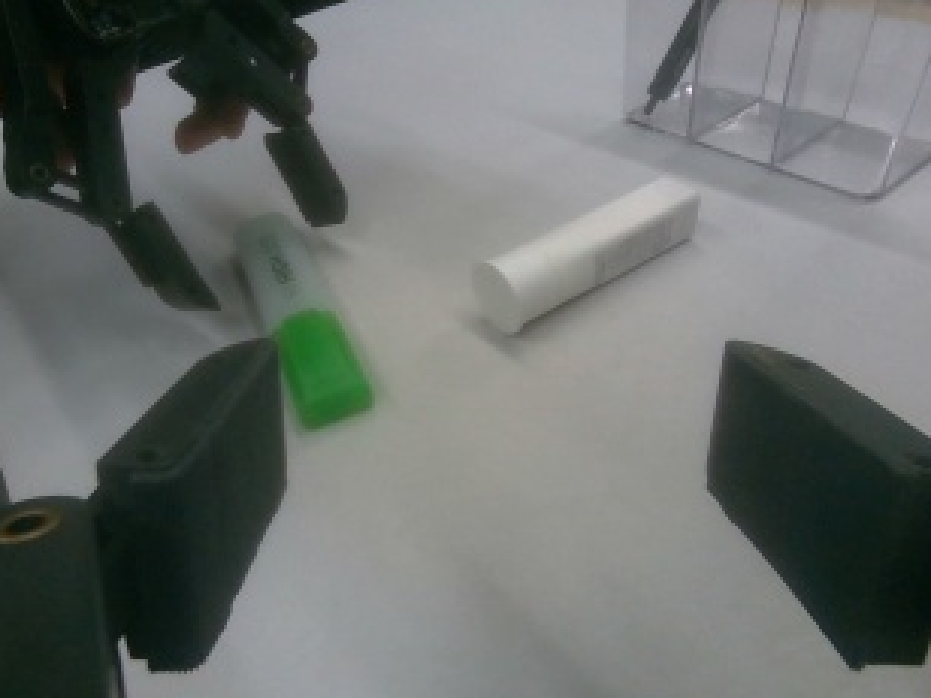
Give me the width of the white cylindrical tube located at [615, 237], please. (in centimetres) Answer: roughly 2.3 cm
How far away from the viewer does the white cylindrical tube located at [615, 237] sit? (in centimetres) Answer: roughly 22.7 cm
What depth does the camera see the highlighter located at [327, 388] at? (in centimetres) Answer: roughly 20.1 cm
